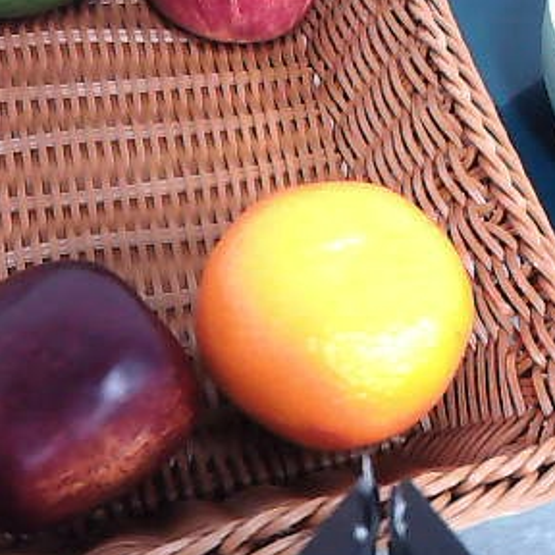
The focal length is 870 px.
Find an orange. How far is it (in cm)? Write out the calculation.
Location: (334, 311)
Edge pixels: (239, 218), (429, 408)
Size in the image = sqrt((429 - 239)^2 + (408 - 218)^2) = 269 px
True size ≈ 7.3 cm
Distance = focal length * true size / size in the image = 870 * 7.3 / 269 = 23.6 cm
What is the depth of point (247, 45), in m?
0.337
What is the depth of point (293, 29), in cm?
34.6
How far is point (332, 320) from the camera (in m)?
0.220
